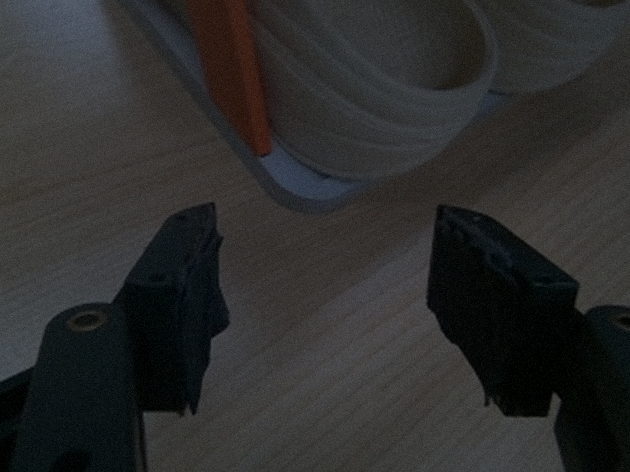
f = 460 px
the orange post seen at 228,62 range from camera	6.6 in.
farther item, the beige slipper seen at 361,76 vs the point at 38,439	The beige slipper seen at 361,76.
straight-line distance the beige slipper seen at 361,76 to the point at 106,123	4.3 in.
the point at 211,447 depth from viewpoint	5.8 in.
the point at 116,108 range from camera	7.5 in.
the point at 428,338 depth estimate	7.4 in.
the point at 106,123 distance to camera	7.4 in.
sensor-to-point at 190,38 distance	8.0 in.
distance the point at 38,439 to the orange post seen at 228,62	5.9 in.
